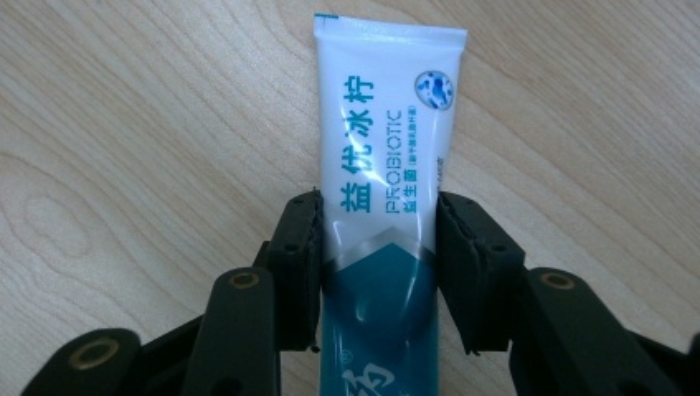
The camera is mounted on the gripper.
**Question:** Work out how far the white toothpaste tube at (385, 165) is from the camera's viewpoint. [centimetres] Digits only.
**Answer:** 8.5

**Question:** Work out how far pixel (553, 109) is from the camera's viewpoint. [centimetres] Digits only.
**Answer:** 11.5

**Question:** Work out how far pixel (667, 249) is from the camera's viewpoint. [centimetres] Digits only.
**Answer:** 11.4

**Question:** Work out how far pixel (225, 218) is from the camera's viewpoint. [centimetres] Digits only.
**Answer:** 11.1

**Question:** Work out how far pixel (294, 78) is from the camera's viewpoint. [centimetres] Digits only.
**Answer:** 11.4

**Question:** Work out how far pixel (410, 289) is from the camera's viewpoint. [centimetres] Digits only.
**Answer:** 8.2

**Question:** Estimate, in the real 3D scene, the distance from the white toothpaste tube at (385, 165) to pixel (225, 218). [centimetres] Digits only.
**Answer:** 5.6

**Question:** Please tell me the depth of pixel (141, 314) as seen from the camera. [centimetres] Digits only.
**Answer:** 10.9

